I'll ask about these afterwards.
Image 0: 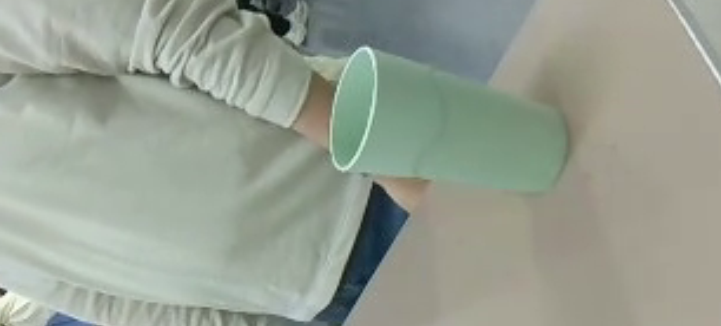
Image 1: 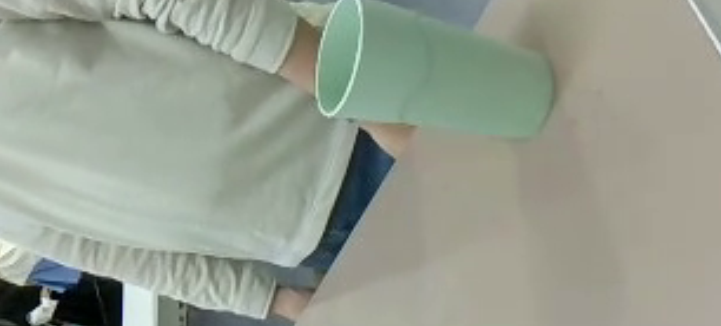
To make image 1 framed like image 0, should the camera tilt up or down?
up
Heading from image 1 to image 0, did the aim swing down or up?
up
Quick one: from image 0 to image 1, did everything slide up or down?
up
